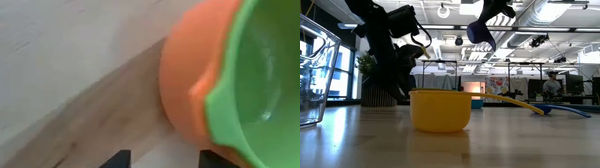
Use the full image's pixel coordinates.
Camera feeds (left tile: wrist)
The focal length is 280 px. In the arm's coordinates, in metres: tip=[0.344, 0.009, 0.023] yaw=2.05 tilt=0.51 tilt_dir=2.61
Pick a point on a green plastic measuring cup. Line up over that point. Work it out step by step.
Green plastic measuring cup: pixel (298, 69)
Spot straight below the gripper: (135, 148)
Gap right in the image ≈ 0.072 m
Gap up in the image ≈ 0.038 m
Image right, in the arm's axes = (cos(yaw), sin(yaw)) = (cos(2.05), sin(2.05)) = (-0.461, 0.887)
Image up, in the arm's axes = (-sin(yaw), cos(yaw)) = (-0.887, -0.461)
Move = gap right × image right + gap up × image up = 0.072 × (-0.461, 0.887) + 0.038 × (-0.887, -0.461) = (-0.067, 0.046) m
New position = tip + move = (0.344, 0.009) + (-0.067, 0.046) = (0.277, 0.055) m
Distance to move = √((-0.067)² + 0.046²) = 0.081 m
Lined up to begin with (within 0.02 m)? 0.081 ≥ 0.02, so no
